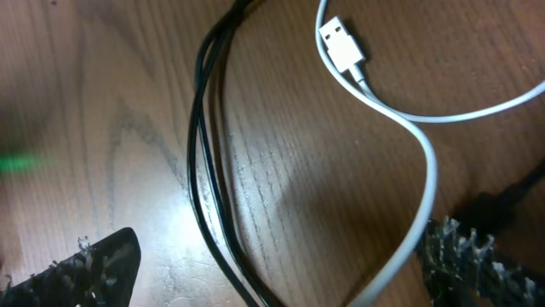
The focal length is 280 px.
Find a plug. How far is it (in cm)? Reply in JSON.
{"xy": [345, 54], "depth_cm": 13.7}
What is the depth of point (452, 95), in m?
0.130
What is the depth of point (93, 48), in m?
0.195
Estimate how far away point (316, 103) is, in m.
0.148
